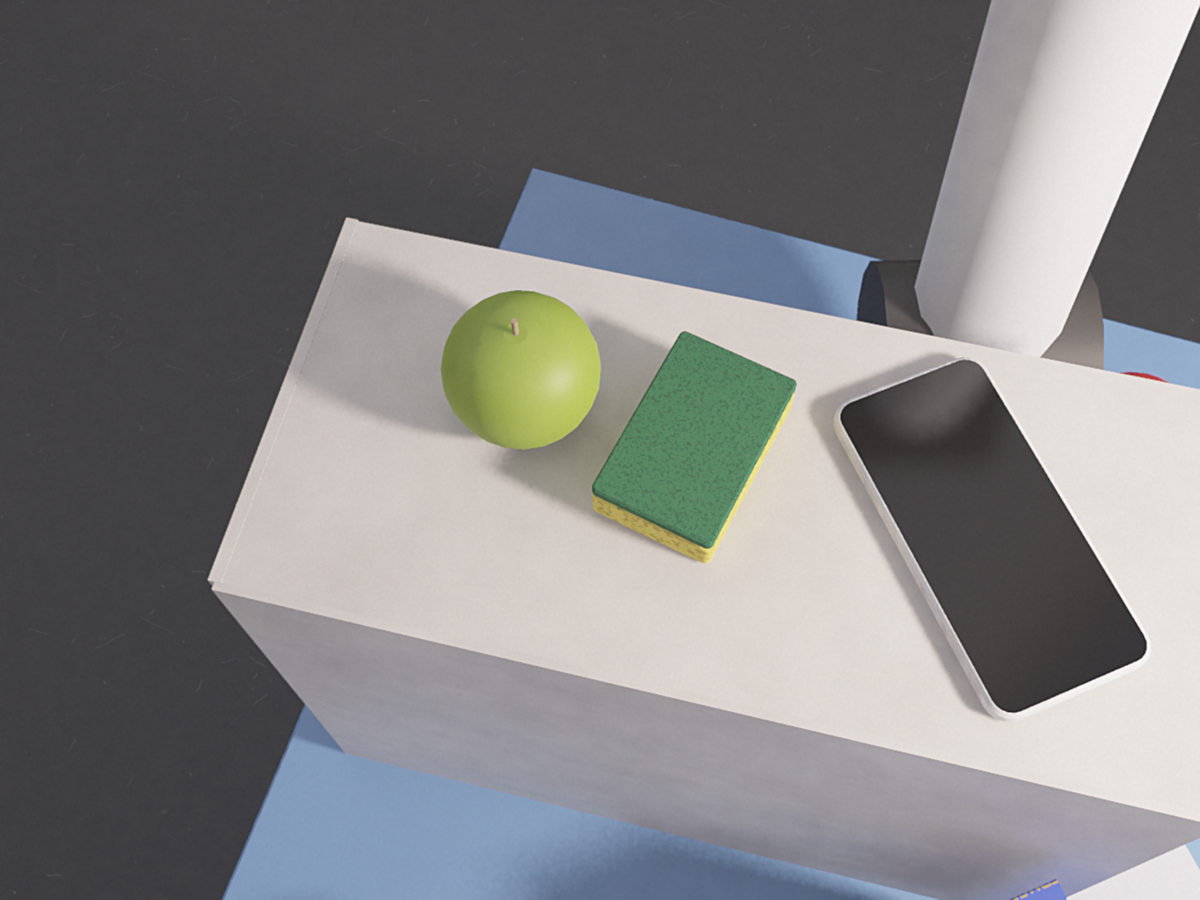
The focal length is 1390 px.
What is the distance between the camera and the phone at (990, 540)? ~0.591m.
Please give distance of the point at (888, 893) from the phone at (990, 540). ~0.340m.
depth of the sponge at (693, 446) ~0.594m.
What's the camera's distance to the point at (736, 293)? ~1.021m.
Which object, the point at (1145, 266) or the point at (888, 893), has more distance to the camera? The point at (1145, 266).
